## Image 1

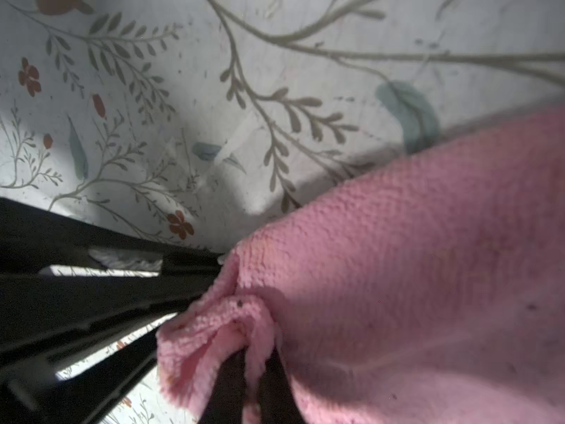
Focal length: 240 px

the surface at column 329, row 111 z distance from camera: 0.075 m.
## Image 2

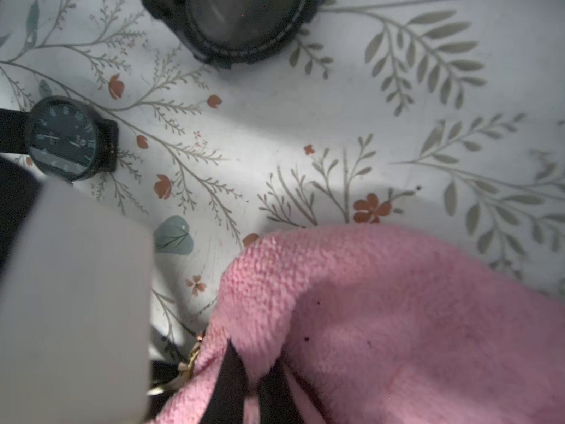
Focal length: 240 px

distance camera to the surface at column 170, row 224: 0.114 m.
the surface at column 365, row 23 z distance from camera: 0.090 m.
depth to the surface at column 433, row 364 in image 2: 0.090 m.
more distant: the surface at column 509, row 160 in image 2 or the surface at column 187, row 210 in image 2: The surface at column 187, row 210 in image 2.
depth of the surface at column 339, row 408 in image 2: 0.096 m.
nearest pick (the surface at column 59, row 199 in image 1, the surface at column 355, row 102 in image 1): The surface at column 355, row 102 in image 1.
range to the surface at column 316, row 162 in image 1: 0.081 m.
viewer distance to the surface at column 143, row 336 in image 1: 0.079 m.
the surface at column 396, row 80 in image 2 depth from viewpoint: 0.091 m.
